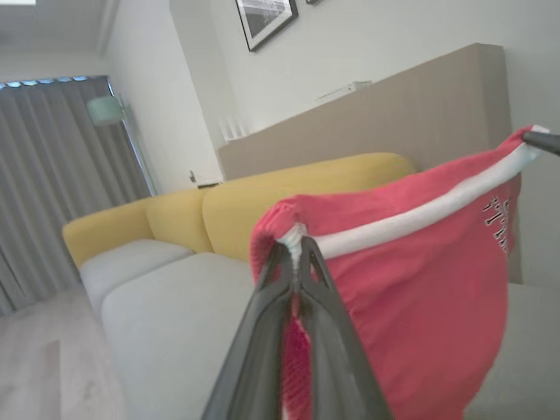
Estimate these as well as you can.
how far between the beige wall panel located at (387, 129) and the spot at (62, 174)
I need it in centimeters.
=> 323
Guess how far the spot at (235, 142) is from the lens. I need it in centimeters.
=> 171
Estimate the distance that separates the spot at (103, 160) and the spot at (235, 142). I need it in centimeters.
=> 220
